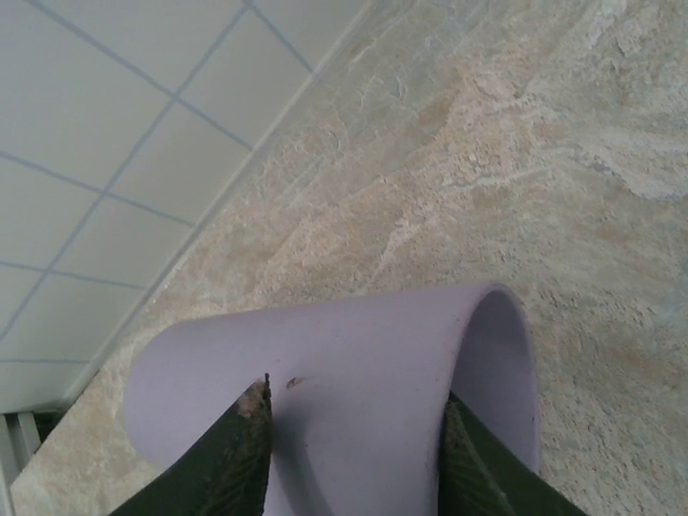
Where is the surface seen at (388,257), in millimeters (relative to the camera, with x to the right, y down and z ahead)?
(20, -1, 181)

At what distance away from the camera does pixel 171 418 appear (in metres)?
0.120

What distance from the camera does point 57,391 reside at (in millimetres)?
331

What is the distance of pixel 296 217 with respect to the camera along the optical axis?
210 mm

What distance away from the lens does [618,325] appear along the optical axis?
0.135 m

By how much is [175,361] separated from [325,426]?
0.065 meters

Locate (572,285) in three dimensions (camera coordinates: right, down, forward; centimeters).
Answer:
(7.9, 0.9, 14.4)

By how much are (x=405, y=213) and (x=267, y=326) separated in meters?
0.089

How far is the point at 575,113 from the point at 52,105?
0.234 metres

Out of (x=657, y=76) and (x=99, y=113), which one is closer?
(x=657, y=76)

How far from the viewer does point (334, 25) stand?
27.0 centimetres

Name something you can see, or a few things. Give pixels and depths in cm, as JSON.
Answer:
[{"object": "lilac cup", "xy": [355, 344], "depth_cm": 9.2}]

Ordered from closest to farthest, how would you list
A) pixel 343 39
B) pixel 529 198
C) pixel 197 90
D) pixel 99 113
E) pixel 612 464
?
pixel 612 464 < pixel 529 198 < pixel 99 113 < pixel 197 90 < pixel 343 39

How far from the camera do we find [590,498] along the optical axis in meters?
0.128

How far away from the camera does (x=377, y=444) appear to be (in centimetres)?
7.8

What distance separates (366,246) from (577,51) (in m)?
0.113

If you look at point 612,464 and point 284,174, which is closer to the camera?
point 612,464

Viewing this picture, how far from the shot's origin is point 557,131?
158mm
